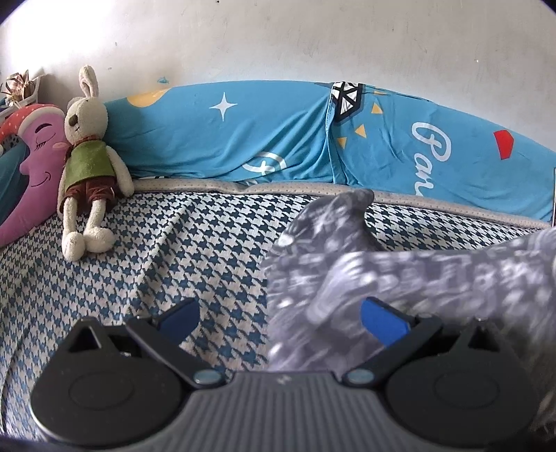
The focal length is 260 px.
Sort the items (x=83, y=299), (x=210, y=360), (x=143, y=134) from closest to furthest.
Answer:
1. (x=210, y=360)
2. (x=83, y=299)
3. (x=143, y=134)

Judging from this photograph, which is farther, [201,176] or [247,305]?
[201,176]

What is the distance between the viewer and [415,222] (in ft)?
1.13

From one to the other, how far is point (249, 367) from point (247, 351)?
0.02 meters

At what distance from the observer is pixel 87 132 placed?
13.61 inches

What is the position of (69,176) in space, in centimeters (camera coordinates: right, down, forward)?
(-37.7, -10.9, 33.0)

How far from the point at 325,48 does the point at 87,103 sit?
45.1 cm

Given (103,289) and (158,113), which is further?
(158,113)

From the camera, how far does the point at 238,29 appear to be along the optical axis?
34.9cm

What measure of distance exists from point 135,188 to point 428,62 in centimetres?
58.2

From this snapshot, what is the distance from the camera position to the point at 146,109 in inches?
15.35

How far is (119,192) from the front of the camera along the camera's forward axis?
388mm

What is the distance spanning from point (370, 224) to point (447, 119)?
23.3 centimetres

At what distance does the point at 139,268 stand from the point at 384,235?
0.32 metres

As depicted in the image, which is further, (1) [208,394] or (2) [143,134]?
(2) [143,134]

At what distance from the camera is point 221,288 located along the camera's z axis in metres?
0.27

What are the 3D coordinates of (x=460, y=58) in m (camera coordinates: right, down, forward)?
(0.329, -0.333, 0.307)

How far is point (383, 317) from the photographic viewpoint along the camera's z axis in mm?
104

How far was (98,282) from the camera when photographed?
271mm

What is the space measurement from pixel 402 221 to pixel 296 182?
0.577 ft

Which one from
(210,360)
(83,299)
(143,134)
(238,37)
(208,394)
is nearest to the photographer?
(208,394)

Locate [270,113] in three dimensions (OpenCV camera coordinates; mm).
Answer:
(-19, -196, 373)

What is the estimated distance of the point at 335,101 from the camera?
0.35 meters
